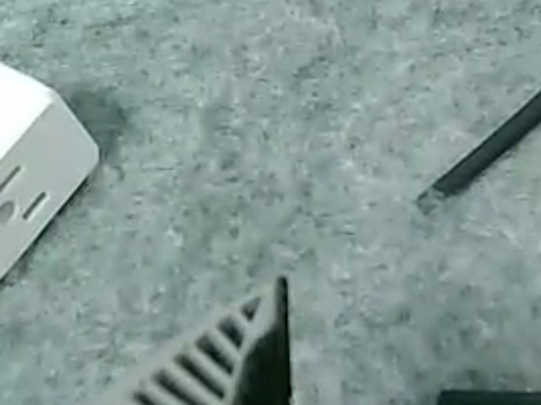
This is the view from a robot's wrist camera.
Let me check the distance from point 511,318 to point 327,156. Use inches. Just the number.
2.0
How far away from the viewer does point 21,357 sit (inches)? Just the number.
7.7
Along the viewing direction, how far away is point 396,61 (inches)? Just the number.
8.0
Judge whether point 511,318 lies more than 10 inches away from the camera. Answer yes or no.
no
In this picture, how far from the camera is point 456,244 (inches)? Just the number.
7.4
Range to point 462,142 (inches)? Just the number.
7.6
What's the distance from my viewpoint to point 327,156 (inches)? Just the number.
7.8
